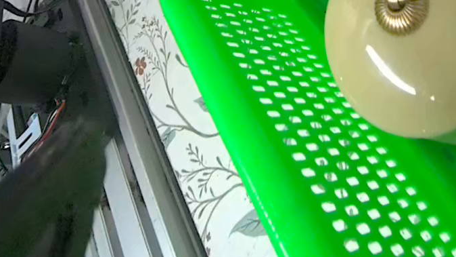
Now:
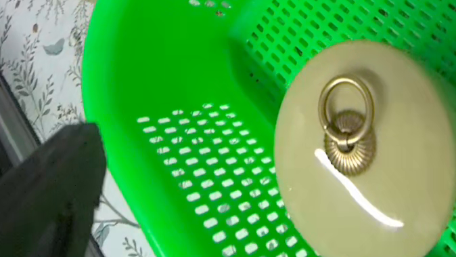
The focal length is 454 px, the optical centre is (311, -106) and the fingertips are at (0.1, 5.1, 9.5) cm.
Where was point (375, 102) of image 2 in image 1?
out of view
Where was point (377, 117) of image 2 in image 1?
out of view
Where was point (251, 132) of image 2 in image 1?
[305, 40]
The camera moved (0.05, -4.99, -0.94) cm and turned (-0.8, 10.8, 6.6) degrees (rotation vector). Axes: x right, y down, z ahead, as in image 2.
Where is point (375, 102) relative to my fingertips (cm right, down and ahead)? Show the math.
In image 1: out of view, so can't triangulate
Depth by eye ≈ 18.7 cm
Right of the camera ≈ 2.7 cm
Down from the camera ≈ 8.0 cm
Offset = (right, down, depth) - fingertips = (2.7, 8.0, 18.7) - (0.1, 5.1, 9.5) = (2.6, 2.9, 9.2) cm
Would closing now pinch that exact spot? no
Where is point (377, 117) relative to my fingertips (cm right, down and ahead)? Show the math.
In image 1: out of view, so can't triangulate
Depth by eye ≈ 18.4 cm
Right of the camera ≈ 2.7 cm
Down from the camera ≈ 8.4 cm
Offset = (right, down, depth) - fingertips = (2.7, 8.4, 18.4) - (0.1, 5.1, 9.5) = (2.6, 3.3, 8.9) cm
Would closing now pinch that exact spot? no
